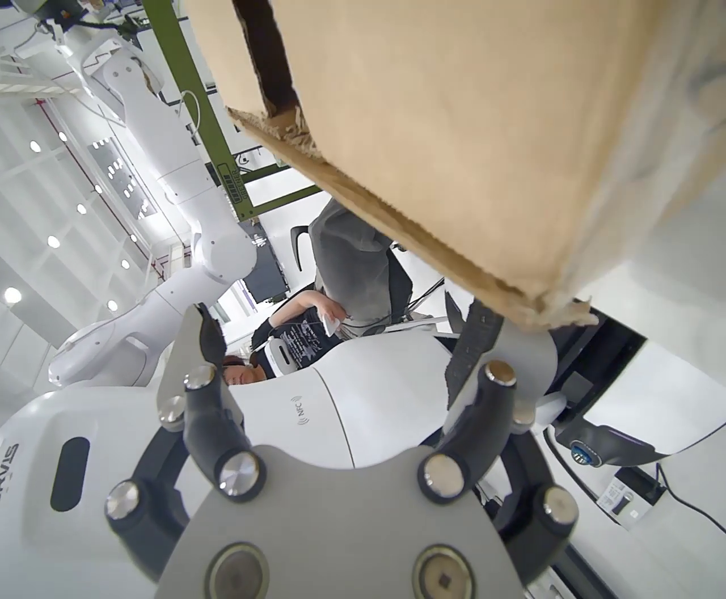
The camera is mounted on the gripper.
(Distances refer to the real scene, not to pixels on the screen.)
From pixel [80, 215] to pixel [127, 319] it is 663.1 cm.
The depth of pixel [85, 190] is 507.4 cm.
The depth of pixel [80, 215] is 482.9 cm.
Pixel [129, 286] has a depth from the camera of 541.9 cm.
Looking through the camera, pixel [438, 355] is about 35.9 cm away.
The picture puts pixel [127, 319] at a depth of 45.1 cm.
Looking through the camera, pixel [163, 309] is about 47.6 cm away.
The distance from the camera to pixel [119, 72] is 36.9 cm.
